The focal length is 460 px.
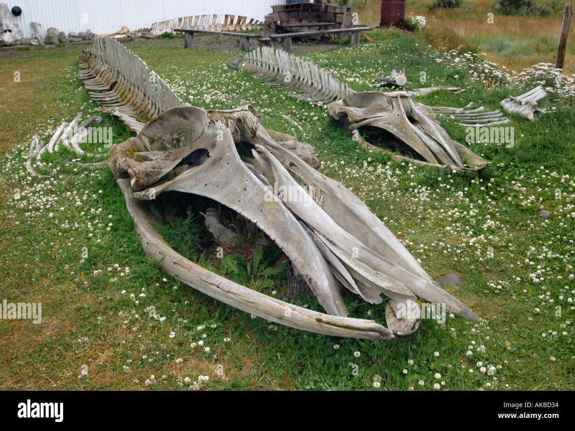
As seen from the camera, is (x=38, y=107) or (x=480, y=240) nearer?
(x=480, y=240)

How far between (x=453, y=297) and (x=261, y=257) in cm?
179

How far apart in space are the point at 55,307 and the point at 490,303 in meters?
4.17

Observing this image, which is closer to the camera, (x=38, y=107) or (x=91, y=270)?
(x=91, y=270)

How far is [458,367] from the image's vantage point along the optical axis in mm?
3648

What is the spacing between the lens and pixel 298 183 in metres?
4.45

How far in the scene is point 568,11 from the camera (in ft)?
40.0

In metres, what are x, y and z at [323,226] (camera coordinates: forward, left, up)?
(3.73, -0.29, -0.09)

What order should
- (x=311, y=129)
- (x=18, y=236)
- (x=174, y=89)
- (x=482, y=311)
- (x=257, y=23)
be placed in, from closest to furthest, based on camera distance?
(x=482, y=311)
(x=18, y=236)
(x=311, y=129)
(x=174, y=89)
(x=257, y=23)

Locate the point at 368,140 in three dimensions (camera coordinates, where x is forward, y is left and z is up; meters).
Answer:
(8.40, -1.46, 1.36)

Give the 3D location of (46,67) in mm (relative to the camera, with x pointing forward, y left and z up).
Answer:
(15293, 7958, 4886)

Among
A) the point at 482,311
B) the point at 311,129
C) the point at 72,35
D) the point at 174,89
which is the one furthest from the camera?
the point at 72,35

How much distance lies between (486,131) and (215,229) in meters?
5.81

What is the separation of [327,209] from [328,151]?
156 inches

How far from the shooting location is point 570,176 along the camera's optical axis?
23.3ft

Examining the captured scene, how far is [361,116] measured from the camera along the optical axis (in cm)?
803

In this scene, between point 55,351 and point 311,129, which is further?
point 311,129

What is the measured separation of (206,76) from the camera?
43.1 ft

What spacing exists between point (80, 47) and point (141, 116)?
46.7ft

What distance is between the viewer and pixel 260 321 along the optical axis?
13.4 feet

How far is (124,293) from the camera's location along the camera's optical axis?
14.6 feet

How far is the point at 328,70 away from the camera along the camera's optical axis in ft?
44.5

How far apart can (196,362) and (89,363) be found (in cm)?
85
